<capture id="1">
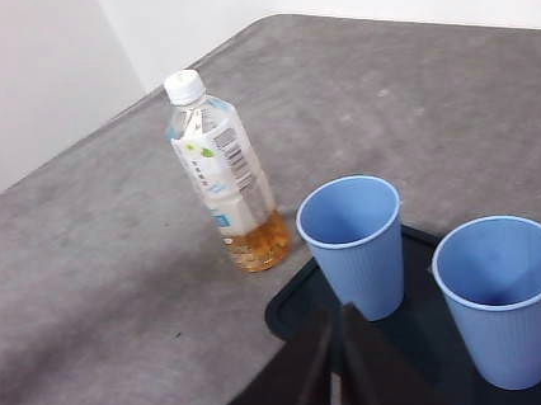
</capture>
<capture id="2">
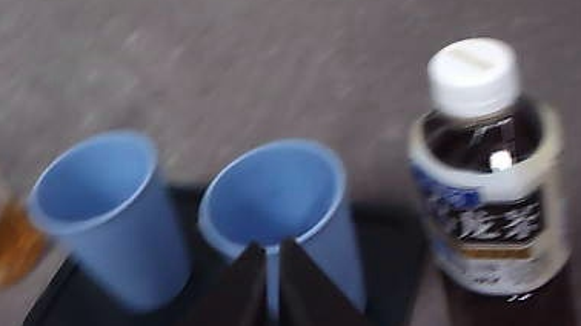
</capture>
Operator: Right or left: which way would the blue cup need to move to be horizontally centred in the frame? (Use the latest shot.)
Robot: right
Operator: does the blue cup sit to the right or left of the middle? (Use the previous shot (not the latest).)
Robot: right
